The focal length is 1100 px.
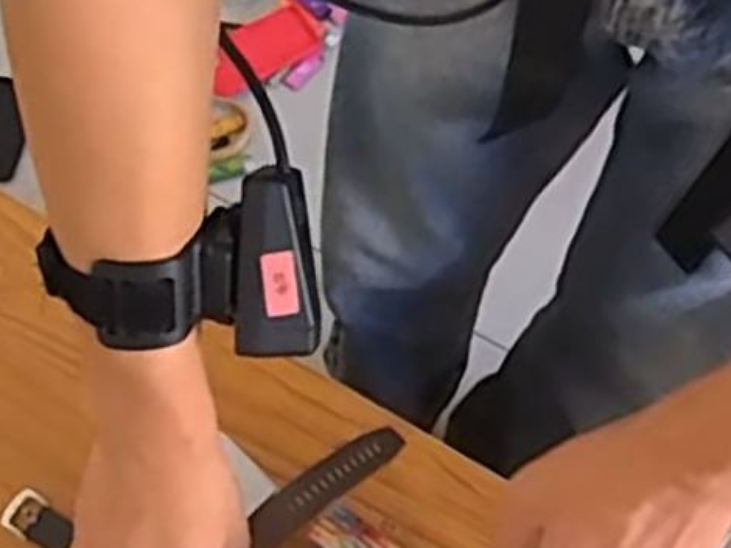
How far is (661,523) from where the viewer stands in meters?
0.444

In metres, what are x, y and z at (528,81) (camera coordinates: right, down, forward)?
(0.078, -0.094, 0.564)

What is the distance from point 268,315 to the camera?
414 millimetres

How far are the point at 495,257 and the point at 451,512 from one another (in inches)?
13.25

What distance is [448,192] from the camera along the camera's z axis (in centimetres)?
71.7

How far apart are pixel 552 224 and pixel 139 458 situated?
463mm

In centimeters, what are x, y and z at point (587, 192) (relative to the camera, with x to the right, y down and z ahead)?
(14.9, -5.4, 78.3)

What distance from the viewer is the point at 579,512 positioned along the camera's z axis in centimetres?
44.9

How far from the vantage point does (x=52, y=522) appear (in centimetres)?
55.5

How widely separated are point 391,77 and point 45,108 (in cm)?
33.2

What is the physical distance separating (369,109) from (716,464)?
34.6cm

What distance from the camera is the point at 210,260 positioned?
0.411m

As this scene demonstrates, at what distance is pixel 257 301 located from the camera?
1.351ft

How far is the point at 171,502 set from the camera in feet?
1.452

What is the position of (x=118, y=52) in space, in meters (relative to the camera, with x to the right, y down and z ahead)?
(-0.078, -0.070, 0.344)

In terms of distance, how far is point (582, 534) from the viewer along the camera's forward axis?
446mm
